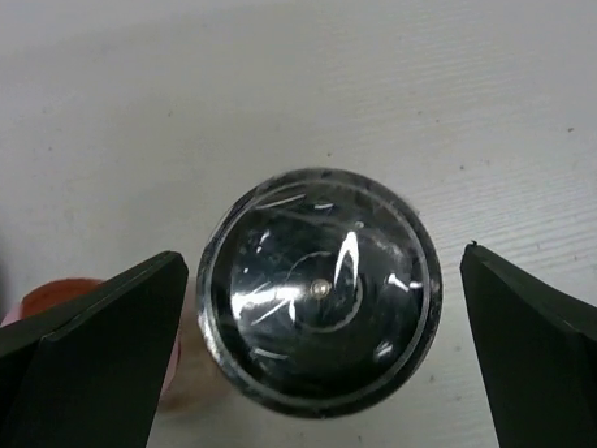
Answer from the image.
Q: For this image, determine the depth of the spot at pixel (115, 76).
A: About 11.9 inches
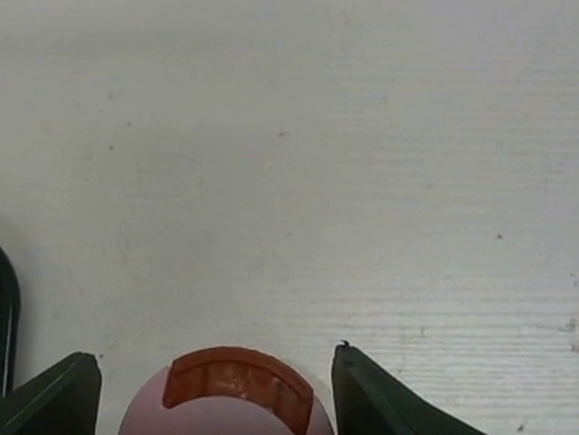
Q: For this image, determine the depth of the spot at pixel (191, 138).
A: About 10.6 inches
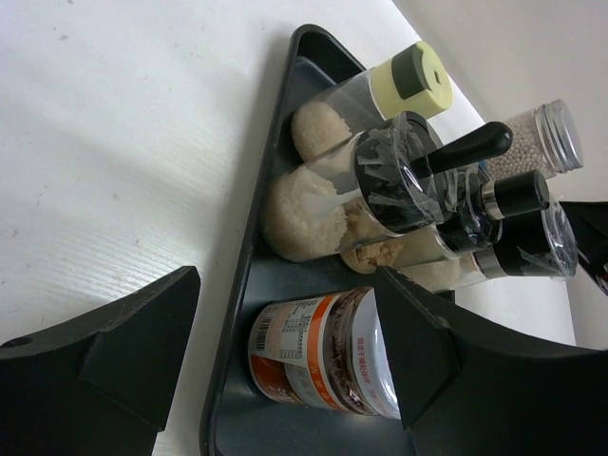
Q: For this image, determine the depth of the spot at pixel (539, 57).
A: About 21.6 inches
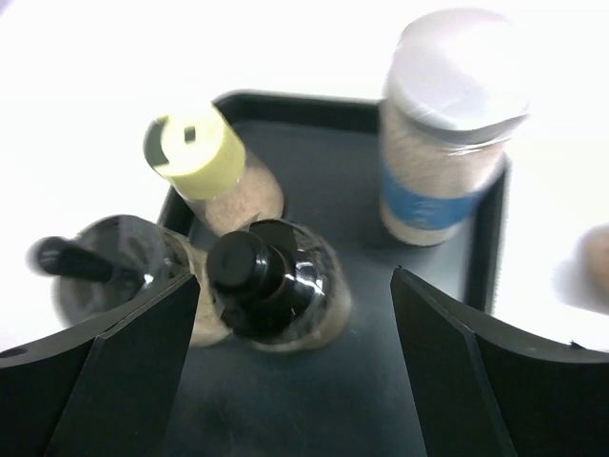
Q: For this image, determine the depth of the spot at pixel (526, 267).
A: About 9.8 inches
